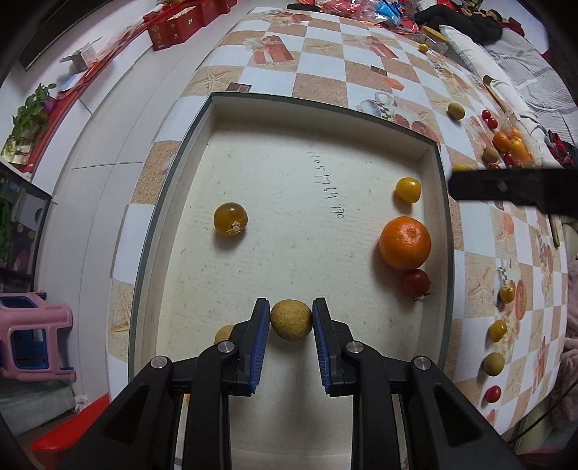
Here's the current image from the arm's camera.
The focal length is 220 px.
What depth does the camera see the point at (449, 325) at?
0.124 metres
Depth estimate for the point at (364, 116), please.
0.160 metres
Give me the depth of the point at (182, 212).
0.159 metres
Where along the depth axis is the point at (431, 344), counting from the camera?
0.134 metres
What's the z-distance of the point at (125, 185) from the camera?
0.757 metres
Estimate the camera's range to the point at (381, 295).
0.155 metres
